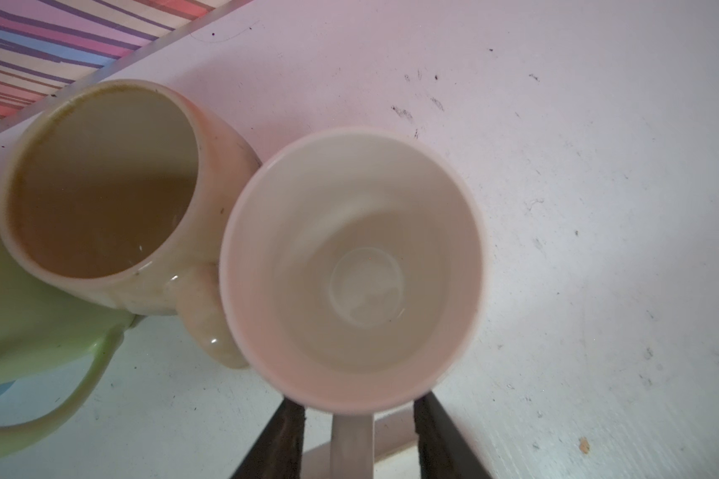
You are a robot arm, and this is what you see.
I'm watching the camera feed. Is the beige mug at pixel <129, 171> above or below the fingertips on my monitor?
Above.
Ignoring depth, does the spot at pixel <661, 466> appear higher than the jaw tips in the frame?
No.
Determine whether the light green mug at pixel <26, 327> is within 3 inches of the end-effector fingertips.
No.
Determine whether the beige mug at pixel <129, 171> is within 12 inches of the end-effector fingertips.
Yes.
